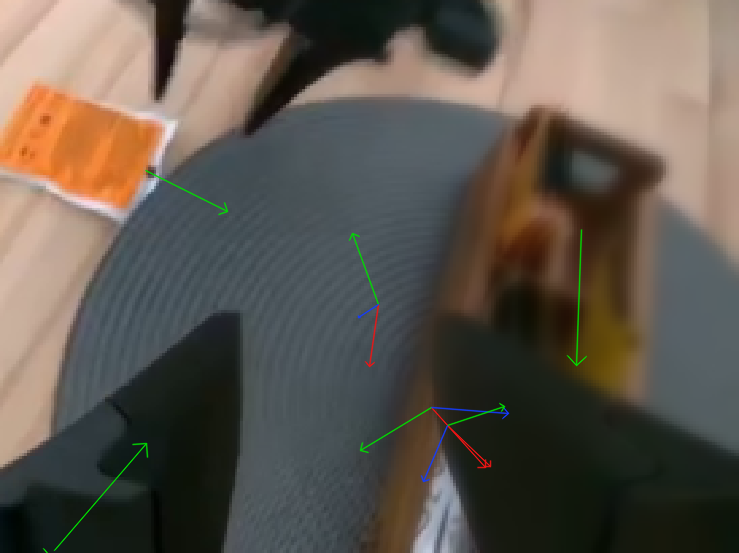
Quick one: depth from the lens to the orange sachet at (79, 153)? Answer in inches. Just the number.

13.4

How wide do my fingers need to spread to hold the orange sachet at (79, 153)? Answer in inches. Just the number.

3.1

